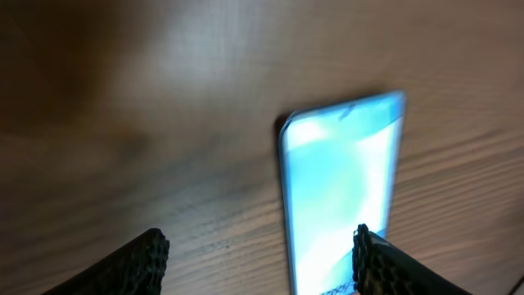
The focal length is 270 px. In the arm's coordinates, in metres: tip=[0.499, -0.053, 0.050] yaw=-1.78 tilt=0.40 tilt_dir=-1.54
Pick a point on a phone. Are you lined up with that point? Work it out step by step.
Phone: pixel (339, 138)
Where the gripper would land: (224, 181)
Gap right in the picture ≈ 0.062 m
Gap up in the picture ≈ 0.018 m
Picture right, in the arm's axes = (cos(yaw), sin(yaw)) = (cos(-1.78), sin(-1.78)) = (-0.208, -0.978)
Picture up, in the arm's axes = (-sin(yaw), cos(yaw)) = (0.978, -0.208)
Move = gap right × picture right + gap up × picture up = 0.062 × (-0.208, -0.978) + 0.018 × (0.978, -0.208) = (0.005, -0.064) m
Target = tip + move = (0.499, -0.053) + (0.005, -0.064) = (0.504, -0.117) m
Length of the move = √(0.005² + (-0.064)²) = 0.064 m
Lined up (within 0.02 m)? 0.064 ≥ 0.02, so no
